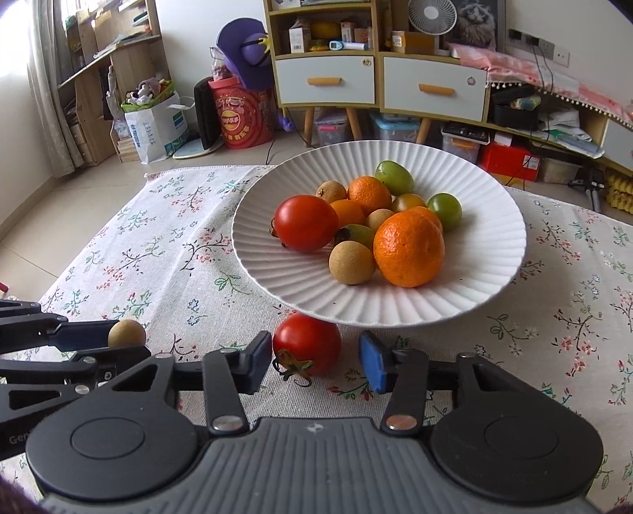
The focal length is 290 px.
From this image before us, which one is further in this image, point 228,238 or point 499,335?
point 228,238

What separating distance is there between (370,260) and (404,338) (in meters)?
0.050

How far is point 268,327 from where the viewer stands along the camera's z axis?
7.17 inches

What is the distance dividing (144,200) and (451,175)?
14.14 inches

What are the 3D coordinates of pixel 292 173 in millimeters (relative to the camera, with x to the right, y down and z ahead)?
(-19, -85, 252)

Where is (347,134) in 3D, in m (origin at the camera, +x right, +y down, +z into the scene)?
(0.134, -0.537, 1.089)

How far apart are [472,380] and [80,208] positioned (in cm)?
165.1

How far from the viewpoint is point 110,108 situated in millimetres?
1128

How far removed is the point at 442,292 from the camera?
150 mm

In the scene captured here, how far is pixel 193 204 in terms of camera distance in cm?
30.8

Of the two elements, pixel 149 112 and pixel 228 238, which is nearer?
pixel 228 238

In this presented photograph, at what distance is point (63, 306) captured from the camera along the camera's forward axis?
218 mm

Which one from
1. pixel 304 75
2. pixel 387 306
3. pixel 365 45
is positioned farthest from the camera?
pixel 304 75

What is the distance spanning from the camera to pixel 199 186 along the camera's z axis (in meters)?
0.337

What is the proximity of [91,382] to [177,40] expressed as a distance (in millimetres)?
1719

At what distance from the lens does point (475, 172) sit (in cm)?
21.5

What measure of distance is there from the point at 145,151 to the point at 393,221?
61.50 inches

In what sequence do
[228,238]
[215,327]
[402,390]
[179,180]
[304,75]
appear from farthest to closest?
[304,75], [179,180], [228,238], [215,327], [402,390]

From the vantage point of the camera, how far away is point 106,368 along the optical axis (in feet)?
0.386

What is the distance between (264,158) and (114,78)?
101.0 cm

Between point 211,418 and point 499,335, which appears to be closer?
point 211,418

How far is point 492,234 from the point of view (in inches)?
6.89

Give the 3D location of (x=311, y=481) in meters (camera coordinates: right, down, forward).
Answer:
(0.000, 0.036, 0.040)
